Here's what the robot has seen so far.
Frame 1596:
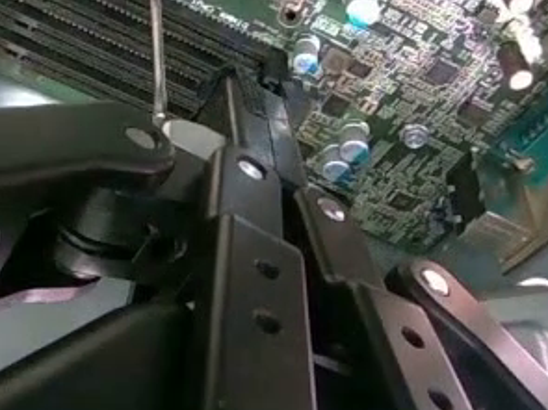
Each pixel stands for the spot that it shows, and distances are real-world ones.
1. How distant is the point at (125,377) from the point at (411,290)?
About 5.9 cm, straight-line.
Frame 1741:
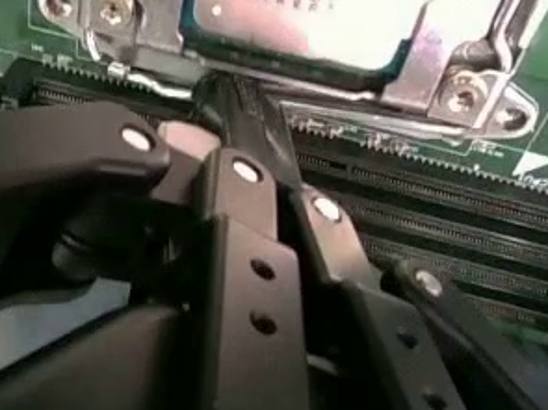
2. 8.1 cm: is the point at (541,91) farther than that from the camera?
yes
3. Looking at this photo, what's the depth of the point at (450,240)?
About 17.5 cm from the camera.
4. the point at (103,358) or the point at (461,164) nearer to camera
I'd say the point at (103,358).
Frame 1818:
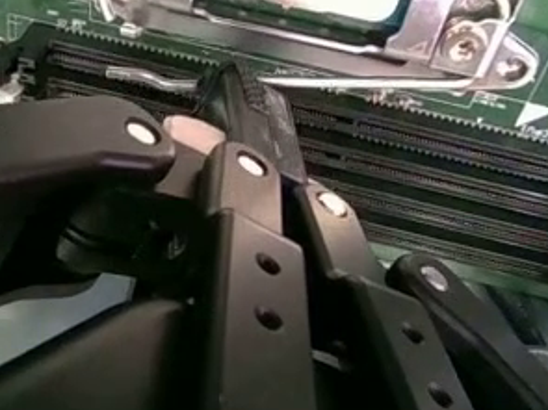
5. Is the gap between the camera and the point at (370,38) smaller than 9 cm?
no
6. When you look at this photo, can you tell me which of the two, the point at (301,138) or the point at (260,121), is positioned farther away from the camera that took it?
The point at (301,138) is further.
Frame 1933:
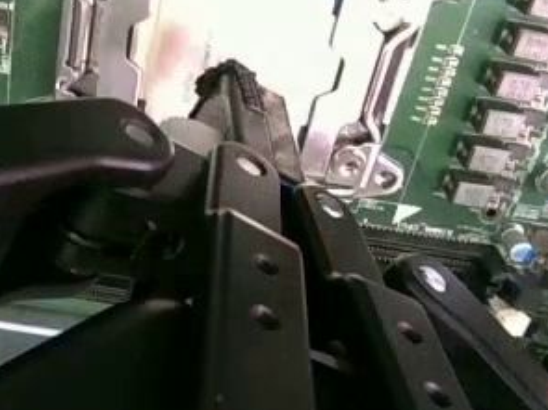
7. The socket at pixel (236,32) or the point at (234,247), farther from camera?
I'd go with the socket at pixel (236,32).
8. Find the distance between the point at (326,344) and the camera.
10.5 cm from the camera.
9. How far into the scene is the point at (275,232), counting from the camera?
It's 11.0 cm away.
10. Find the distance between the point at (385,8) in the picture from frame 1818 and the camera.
Its depth is about 14.4 cm.
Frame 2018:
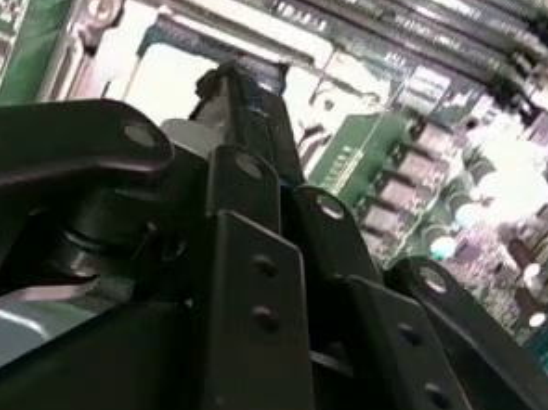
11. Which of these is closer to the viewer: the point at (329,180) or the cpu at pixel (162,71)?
The cpu at pixel (162,71), it seems.
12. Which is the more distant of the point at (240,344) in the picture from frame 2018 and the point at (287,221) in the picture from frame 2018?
The point at (287,221) in the picture from frame 2018, I'd say.
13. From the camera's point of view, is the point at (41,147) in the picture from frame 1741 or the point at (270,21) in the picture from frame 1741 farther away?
The point at (270,21) in the picture from frame 1741 is deeper.
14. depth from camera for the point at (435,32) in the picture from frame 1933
It's about 18.2 cm away.
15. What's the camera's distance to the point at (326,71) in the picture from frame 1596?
I'd estimate 20.0 cm.
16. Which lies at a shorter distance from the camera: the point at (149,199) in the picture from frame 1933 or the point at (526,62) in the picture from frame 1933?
The point at (149,199) in the picture from frame 1933 is nearer the lens.
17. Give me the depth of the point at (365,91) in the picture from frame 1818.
I'd say 16.6 cm.
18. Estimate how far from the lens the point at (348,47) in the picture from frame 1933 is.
17.5 cm, roughly.
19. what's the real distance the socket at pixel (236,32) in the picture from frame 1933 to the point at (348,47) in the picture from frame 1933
Somewhere around 2.7 cm.
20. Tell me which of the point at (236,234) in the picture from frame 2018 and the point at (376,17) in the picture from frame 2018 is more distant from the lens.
the point at (376,17) in the picture from frame 2018
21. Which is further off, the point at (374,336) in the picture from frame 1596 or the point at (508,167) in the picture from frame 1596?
It would be the point at (508,167) in the picture from frame 1596.
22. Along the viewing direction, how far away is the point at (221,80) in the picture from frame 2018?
Close to 15.7 cm.
